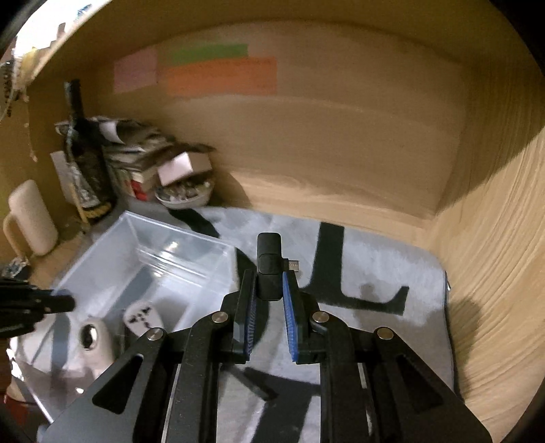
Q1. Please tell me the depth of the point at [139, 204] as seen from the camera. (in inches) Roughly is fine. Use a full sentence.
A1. Seen from the camera, the point at [139, 204] lies at a depth of 13in.

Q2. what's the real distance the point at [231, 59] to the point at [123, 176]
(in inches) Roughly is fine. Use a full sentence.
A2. A straight line from the point at [231, 59] to the point at [123, 176] would be 11in long.

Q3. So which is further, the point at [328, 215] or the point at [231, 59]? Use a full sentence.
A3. Between the point at [328, 215] and the point at [231, 59], the greater distance from the camera belongs to the point at [328, 215].

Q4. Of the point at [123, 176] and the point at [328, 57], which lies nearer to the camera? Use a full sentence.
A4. Between the point at [123, 176] and the point at [328, 57], the lens is nearest to the point at [328, 57].

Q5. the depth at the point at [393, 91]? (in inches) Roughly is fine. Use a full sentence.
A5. In camera coordinates, the point at [393, 91] has a depth of 9in.

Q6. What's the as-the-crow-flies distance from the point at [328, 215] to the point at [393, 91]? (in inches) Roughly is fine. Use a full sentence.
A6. From the point at [328, 215] to the point at [393, 91] it is 10in.

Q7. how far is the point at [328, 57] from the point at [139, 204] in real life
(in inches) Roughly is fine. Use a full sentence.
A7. The actual distance between the point at [139, 204] and the point at [328, 57] is close to 15in.

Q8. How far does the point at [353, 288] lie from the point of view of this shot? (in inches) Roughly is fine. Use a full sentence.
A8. Along the camera's viewing axis, the point at [353, 288] is 10in out.

